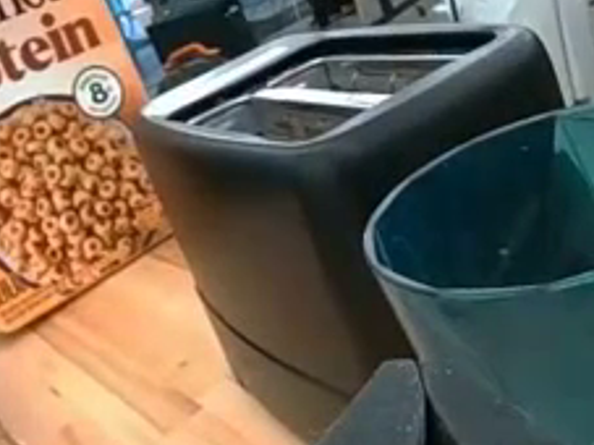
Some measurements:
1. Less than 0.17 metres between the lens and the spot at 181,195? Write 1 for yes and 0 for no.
0
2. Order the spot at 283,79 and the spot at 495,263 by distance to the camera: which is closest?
the spot at 495,263
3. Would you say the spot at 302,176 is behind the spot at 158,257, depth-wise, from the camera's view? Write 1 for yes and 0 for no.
0
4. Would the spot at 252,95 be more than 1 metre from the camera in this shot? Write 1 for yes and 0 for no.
0
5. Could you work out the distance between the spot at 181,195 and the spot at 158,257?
around 0.322 metres
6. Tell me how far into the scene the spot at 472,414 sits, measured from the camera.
around 0.085 metres
